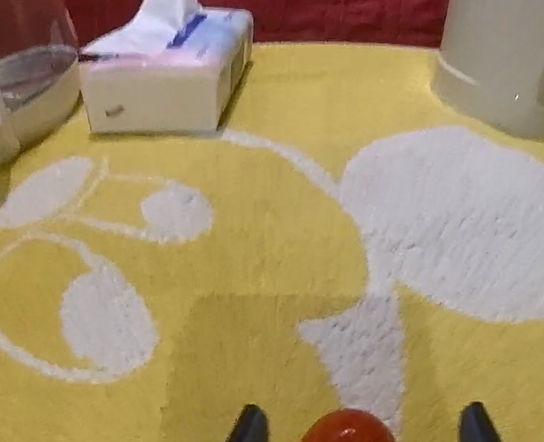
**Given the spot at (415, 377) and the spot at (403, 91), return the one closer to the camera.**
spot at (415, 377)

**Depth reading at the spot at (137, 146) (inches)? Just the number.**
10.8

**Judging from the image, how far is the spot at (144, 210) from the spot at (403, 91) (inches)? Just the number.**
8.6

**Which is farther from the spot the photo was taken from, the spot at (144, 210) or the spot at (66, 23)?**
spot at (66, 23)

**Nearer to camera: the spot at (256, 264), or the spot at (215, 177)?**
spot at (256, 264)

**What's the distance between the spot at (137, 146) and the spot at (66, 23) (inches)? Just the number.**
5.3

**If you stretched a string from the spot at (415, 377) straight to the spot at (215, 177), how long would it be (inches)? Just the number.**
5.6

